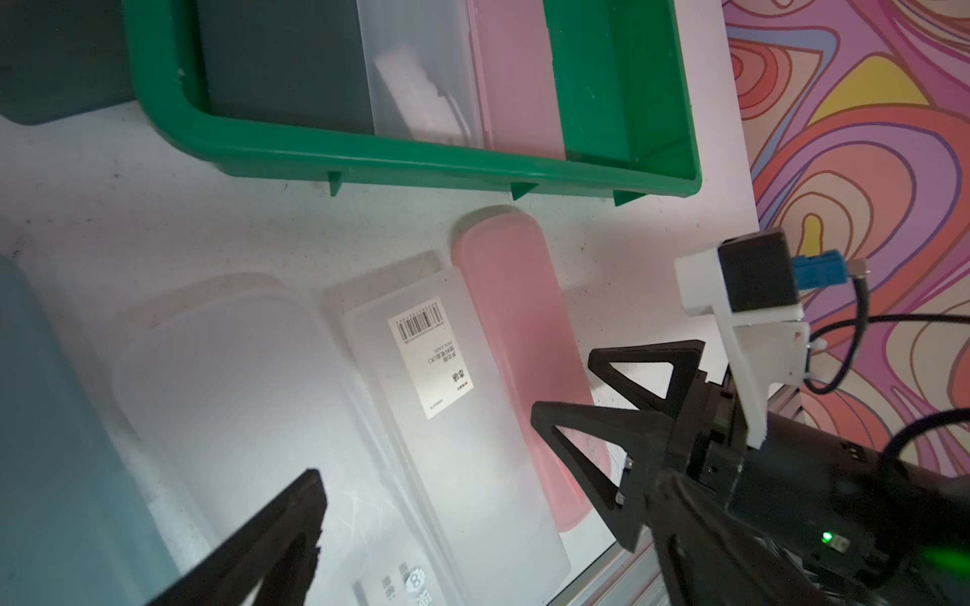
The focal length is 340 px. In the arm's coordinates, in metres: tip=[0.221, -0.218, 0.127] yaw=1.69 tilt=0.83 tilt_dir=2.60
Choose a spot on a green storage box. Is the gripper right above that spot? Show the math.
Green storage box: pixel (368, 162)
Going straight down, the gripper lands at: (378, 426)
Error right in the picture ≈ -0.024 m
Error up in the picture ≈ 0.109 m
Picture right, in the arm's axes = (cos(yaw), sin(yaw)) = (cos(1.69), sin(1.69)) = (-0.119, 0.993)
Picture up, in the arm's axes = (-sin(yaw), cos(yaw)) = (-0.993, -0.119)
Move = error right × picture right + error up × picture up = -0.024 × (-0.119, 0.993) + 0.109 × (-0.993, -0.119) = (-0.105, -0.037) m
Goal = tip + move = (0.221, -0.218) + (-0.105, -0.037) = (0.116, -0.255) m
Length of the move = √((-0.105)² + (-0.037)²) = 0.111 m
Lined up (within 0.02 m)? 0.111 ≥ 0.02, so no
